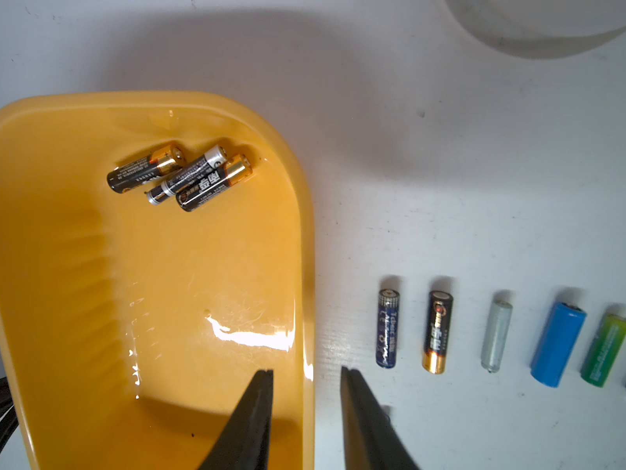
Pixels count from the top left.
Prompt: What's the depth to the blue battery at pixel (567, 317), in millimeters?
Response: ~156 mm

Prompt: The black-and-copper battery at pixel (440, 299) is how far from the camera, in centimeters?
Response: ~16.3 cm

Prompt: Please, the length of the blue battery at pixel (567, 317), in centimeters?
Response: ~5.0 cm

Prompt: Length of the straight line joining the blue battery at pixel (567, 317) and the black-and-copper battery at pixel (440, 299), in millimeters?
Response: ~73 mm

